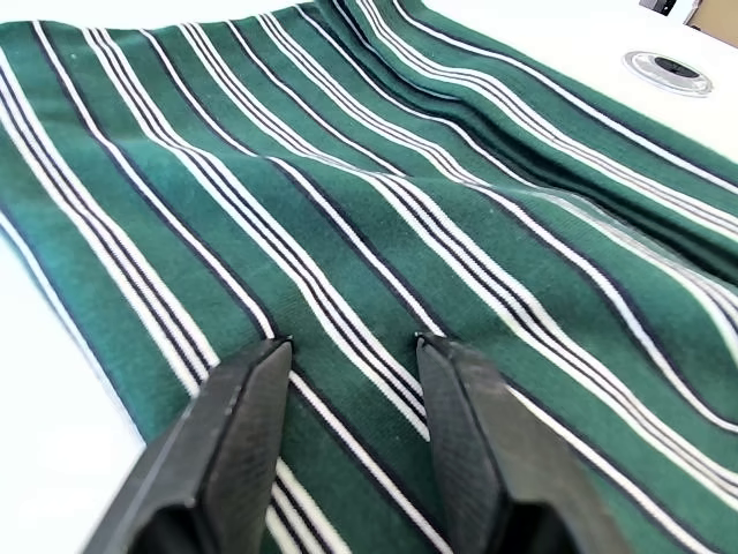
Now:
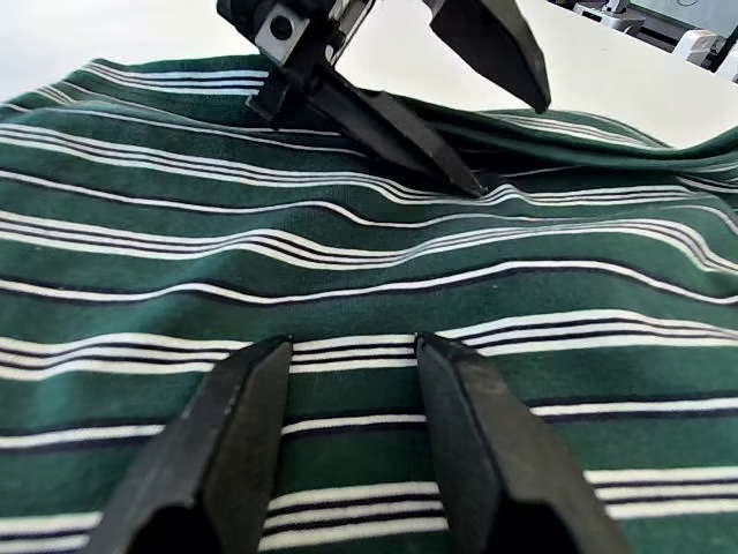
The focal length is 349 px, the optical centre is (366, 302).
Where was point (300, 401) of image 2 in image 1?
moved
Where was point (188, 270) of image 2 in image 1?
moved
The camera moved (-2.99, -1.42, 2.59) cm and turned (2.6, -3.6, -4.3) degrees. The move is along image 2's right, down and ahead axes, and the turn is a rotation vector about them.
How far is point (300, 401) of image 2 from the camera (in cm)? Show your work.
In image 1: it moved, so can't triangulate
Depth by eye ≈ 9.2 cm
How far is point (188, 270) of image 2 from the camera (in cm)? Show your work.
In image 1: it moved, so can't triangulate
Depth by eye ≈ 11.0 cm
